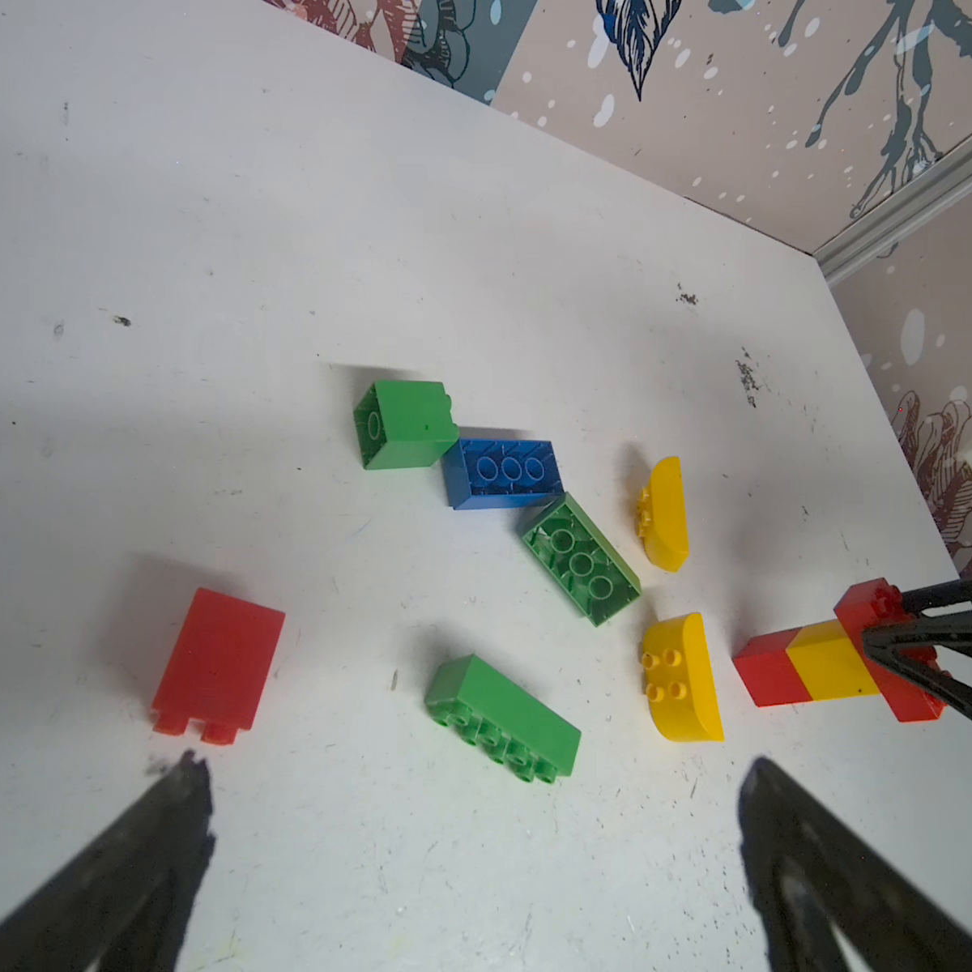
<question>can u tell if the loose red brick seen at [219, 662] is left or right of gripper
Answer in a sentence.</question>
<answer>To line up with the loose red brick seen at [219, 662], the gripper must shift left.</answer>
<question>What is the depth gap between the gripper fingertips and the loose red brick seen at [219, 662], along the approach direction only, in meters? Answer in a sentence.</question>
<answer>In the gripper's forward direction, the gap from the tips to the loose red brick seen at [219, 662] measures 0.076 m.</answer>
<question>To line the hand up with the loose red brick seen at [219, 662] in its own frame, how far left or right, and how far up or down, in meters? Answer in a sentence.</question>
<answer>To center the loose red brick seen at [219, 662] on the tool axis, the gripper moves 0.085 m left and 0.048 m down.</answer>
